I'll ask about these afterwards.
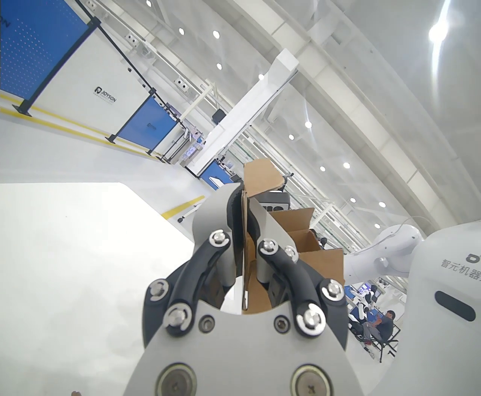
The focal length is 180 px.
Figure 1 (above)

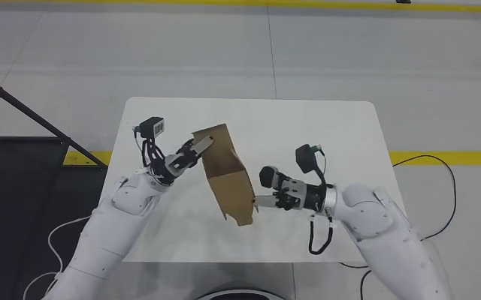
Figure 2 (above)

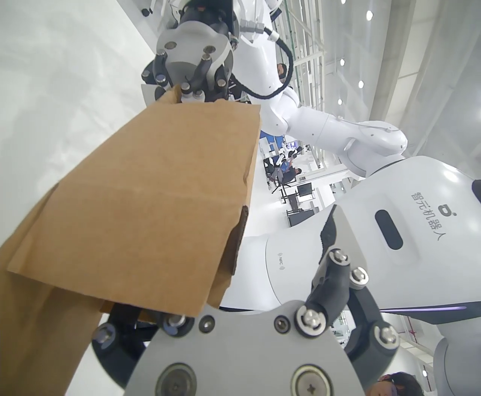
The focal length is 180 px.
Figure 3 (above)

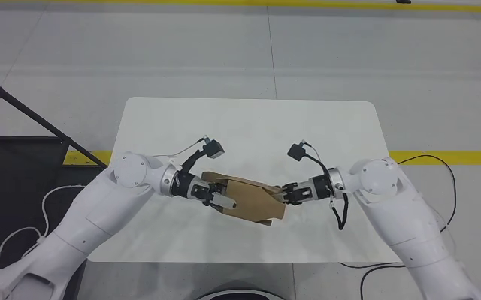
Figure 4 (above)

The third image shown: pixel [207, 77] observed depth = 0.16 m
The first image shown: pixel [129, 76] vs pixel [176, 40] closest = Pixel [129, 76]
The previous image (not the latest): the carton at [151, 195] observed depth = 0.06 m
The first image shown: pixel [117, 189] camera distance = 0.61 m
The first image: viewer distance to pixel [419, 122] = 3.30 m
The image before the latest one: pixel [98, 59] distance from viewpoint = 0.29 m
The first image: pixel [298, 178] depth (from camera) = 6.21 m
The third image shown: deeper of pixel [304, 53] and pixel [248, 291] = Pixel [304, 53]
